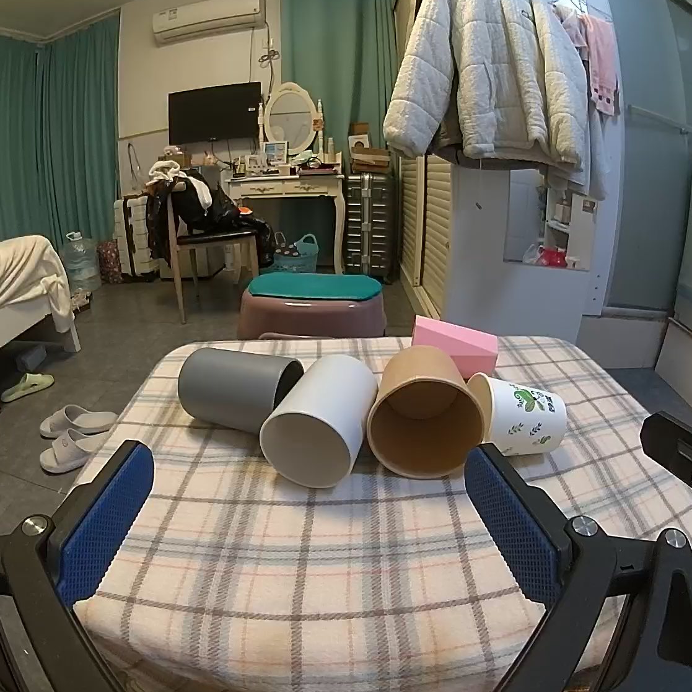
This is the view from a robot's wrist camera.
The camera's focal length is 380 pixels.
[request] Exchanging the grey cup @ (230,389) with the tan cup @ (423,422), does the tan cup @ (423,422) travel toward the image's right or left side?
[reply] left
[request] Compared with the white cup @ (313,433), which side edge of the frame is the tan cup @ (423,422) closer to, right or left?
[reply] right
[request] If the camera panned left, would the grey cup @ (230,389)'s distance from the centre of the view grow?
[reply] no
